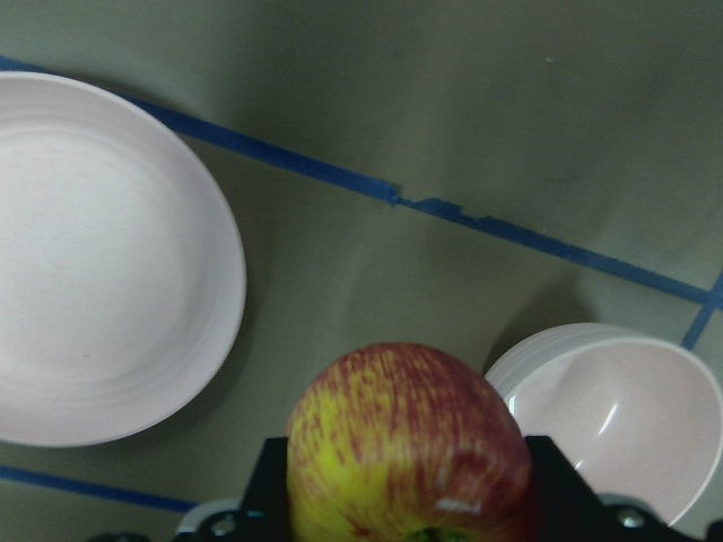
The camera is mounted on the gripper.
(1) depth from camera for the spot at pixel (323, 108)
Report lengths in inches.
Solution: 11.0
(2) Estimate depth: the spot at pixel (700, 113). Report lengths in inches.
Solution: 12.0
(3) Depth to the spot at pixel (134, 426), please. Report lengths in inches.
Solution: 11.7
